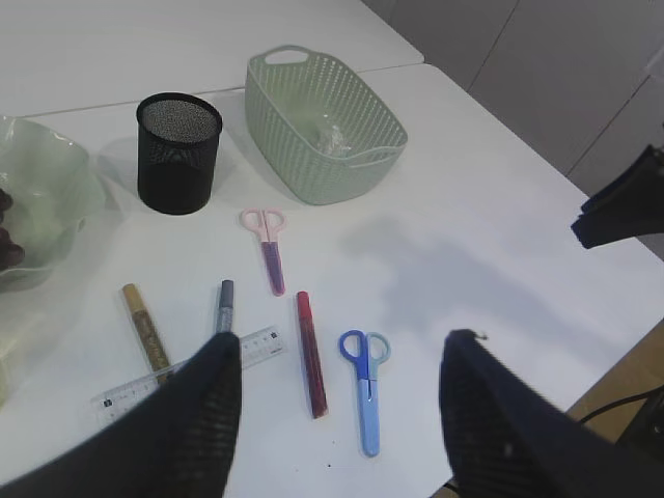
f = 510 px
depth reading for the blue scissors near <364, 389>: 47.9 centimetres
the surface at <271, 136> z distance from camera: 61.9 centimetres
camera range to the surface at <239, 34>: 83.7 centimetres
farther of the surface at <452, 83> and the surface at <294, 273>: the surface at <452, 83>
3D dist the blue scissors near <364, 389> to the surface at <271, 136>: 31.6 centimetres
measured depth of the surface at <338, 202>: 64.7 centimetres
